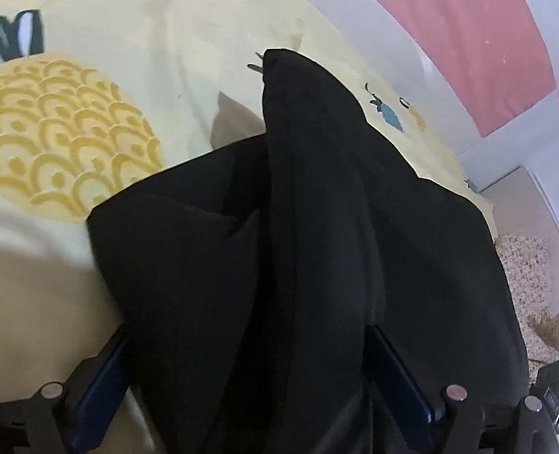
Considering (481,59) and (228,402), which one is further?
(481,59)

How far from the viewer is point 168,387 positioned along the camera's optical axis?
0.083 m

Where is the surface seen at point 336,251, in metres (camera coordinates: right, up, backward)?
(0.019, -0.008, -0.102)

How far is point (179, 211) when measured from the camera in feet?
0.373

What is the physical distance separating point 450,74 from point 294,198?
101.3cm

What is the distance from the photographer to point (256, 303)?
0.098 meters

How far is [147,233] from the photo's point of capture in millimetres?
106

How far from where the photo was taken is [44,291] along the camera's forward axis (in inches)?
3.19

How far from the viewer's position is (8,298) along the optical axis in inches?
2.74

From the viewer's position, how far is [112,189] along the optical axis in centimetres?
12.0

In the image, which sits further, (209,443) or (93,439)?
(209,443)

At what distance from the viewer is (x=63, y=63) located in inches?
5.15

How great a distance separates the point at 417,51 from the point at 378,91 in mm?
258

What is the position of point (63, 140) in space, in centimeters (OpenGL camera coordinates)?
(-9.5, 4.1, -11.0)

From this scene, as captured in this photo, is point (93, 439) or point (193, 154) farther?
point (193, 154)

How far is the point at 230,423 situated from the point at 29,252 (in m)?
0.089

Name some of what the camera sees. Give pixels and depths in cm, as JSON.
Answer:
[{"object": "black garment", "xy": [305, 223], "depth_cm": 10.4}, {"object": "pineapple-print sheet", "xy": [29, 122], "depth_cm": 10.0}]

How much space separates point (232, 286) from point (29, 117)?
0.121 m
